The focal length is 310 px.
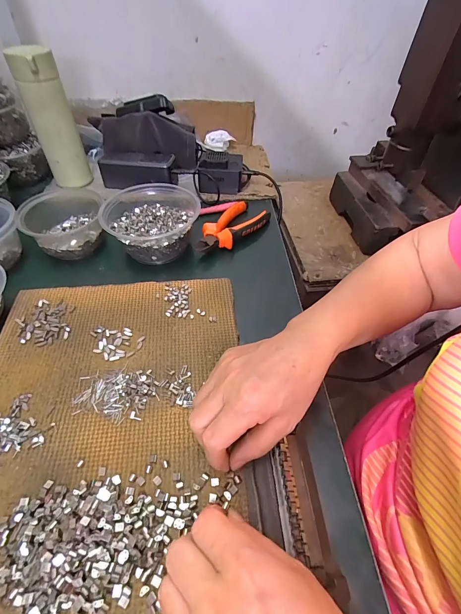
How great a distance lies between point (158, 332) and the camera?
354mm

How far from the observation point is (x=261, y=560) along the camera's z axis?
16.5 cm

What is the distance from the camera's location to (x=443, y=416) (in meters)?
0.20

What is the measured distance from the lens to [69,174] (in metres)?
0.55

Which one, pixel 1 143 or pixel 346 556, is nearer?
pixel 346 556

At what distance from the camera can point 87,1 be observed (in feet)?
1.66

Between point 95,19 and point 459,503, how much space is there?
79.7cm

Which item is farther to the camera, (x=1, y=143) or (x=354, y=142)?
(x=354, y=142)

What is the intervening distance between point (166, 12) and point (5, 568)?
0.75 meters

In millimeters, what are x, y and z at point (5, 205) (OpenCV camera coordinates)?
(-307, -139, 421)

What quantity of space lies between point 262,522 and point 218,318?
0.20 metres

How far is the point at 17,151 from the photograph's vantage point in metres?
0.54

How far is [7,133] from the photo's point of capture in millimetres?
514

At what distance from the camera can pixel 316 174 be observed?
775mm

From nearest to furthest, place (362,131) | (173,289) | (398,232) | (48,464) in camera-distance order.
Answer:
(48,464)
(173,289)
(398,232)
(362,131)

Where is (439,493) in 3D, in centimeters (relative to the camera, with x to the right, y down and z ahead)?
(13.9, 12.4, 20.5)

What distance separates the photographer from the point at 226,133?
0.66 m

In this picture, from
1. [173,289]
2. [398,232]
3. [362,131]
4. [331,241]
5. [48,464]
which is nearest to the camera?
[48,464]

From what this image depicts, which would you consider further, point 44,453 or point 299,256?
point 299,256

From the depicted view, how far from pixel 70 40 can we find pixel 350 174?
56.5cm

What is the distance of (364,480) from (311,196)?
1.612 feet

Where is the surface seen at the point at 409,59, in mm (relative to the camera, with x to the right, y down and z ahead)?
(232, -321, 399)

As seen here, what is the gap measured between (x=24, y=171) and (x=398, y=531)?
726mm
